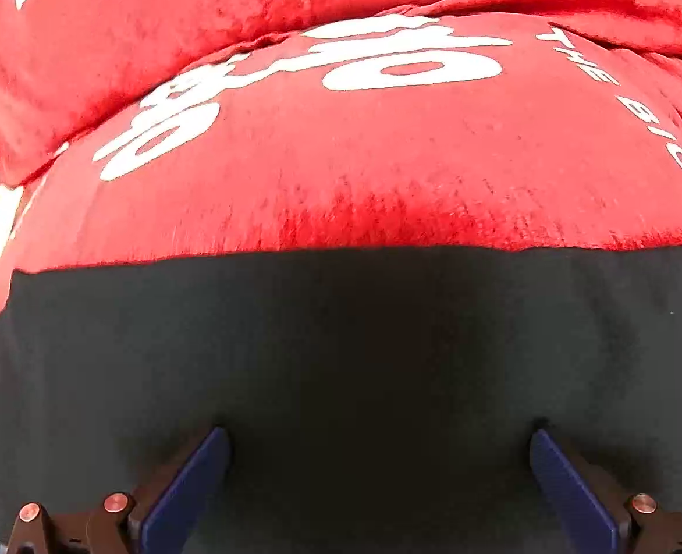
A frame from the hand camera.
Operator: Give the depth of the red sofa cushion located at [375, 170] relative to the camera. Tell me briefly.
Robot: Roughly 0.162 m.
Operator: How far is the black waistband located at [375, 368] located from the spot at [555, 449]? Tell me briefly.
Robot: Straight line: 0.062 m.
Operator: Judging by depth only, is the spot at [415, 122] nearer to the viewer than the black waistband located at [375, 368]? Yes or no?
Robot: no
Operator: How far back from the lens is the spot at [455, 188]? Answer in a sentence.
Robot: Its depth is about 0.146 m.
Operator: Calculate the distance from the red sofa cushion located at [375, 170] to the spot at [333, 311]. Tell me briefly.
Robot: About 0.074 m.
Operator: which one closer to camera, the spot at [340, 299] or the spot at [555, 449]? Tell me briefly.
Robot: The spot at [555, 449], I think.
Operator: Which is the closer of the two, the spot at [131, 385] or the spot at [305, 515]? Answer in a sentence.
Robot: The spot at [305, 515] is closer.
